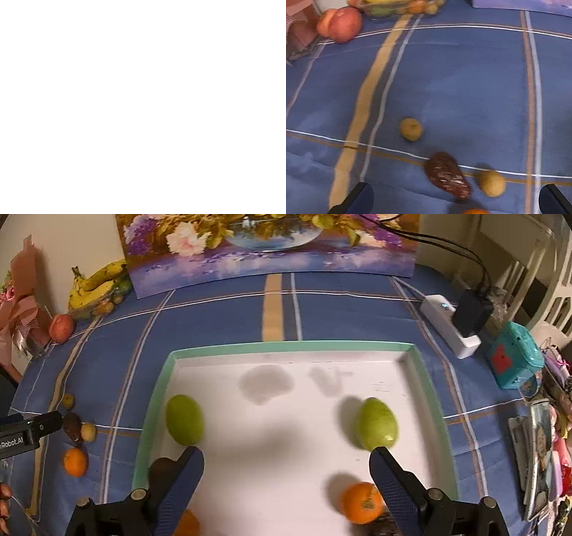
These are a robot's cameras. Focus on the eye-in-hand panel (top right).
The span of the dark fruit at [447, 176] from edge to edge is 1.2 inches.
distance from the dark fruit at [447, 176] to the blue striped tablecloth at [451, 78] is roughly 5.3 inches
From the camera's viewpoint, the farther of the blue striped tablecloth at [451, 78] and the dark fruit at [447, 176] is the blue striped tablecloth.
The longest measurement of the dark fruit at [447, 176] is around 2.1 inches.
